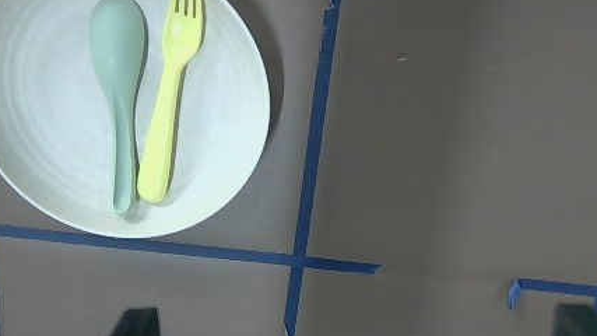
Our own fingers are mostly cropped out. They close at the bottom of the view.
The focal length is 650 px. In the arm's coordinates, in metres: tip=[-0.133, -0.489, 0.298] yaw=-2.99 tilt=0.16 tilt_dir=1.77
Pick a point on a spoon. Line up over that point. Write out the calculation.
Spoon: at (118, 38)
Going straight down, the gripper lands at: (329, 58)
Error right in the image ~ -0.137 m
Error up in the image ~ 0.019 m
Image right, in the arm's axes = (cos(yaw), sin(yaw)) = (cos(-2.99), sin(-2.99)) = (-0.989, -0.151)
Image up, in the arm's axes = (-sin(yaw), cos(yaw)) = (0.151, -0.989)
Move = error right * image right + error up * image up = -0.137 * (-0.989, -0.151) + 0.019 * (0.151, -0.989) = (0.138, 0.002) m
Target = tip + move = (-0.133, -0.489) + (0.138, 0.002) = (0.005, -0.487) m
Distance to move = sqrt(0.138**2 + 0.002**2) = 0.138 m
Lined up before the move (within 0.02 m)? 0.138 >= 0.02, so no
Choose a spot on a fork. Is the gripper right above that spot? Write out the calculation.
Fork: at (182, 31)
Going straight down, the gripper lands at: (329, 58)
Error right in the image ~ -0.096 m
Error up in the image ~ 0.022 m
Image right, in the arm's axes = (cos(yaw), sin(yaw)) = (cos(-2.99), sin(-2.99)) = (-0.989, -0.151)
Image up, in the arm's axes = (-sin(yaw), cos(yaw)) = (0.151, -0.989)
Move = error right * image right + error up * image up = -0.096 * (-0.989, -0.151) + 0.022 * (0.151, -0.989) = (0.098, -0.007) m
Target = tip + move = (-0.133, -0.489) + (0.098, -0.007) = (-0.035, -0.496) m
Distance to move = sqrt(0.098**2 + (-0.007)**2) = 0.098 m
Lined up (within 0.02 m)? 0.098 >= 0.02, so no
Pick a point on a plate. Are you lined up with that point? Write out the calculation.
Plate: at (37, 104)
Going straight down, the gripper lands at: (329, 58)
Error right in the image ~ -0.202 m
Error up in the image ~ -0.027 m
Image right, in the arm's axes = (cos(yaw), sin(yaw)) = (cos(-2.99), sin(-2.99)) = (-0.989, -0.151)
Image up, in the arm's axes = (-sin(yaw), cos(yaw)) = (0.151, -0.989)
Move = error right * image right + error up * image up = -0.202 * (-0.989, -0.151) + (-0.027) * (0.151, -0.989) = (0.196, 0.057) m
Target = tip + move = (-0.133, -0.489) + (0.196, 0.057) = (0.063, -0.432) m
Distance to move = sqrt(0.196**2 + 0.057**2) = 0.204 m
Lined up (within 0.02 m)? 0.204 >= 0.02, so no
